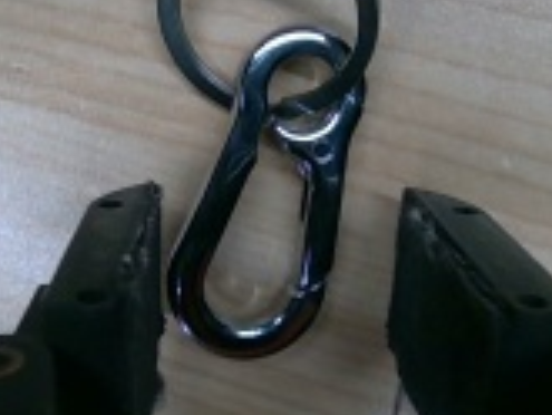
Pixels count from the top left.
Operator: Depth-wise, which is further back, pixel (476, 35) or pixel (48, 299)?
Robot: pixel (476, 35)
Operator: Depth-wise, which is further back, pixel (466, 222) or pixel (225, 346)?
Robot: pixel (225, 346)
Operator: Checking: how far is pixel (219, 75) from my camera right now?
Robot: 10.5 cm
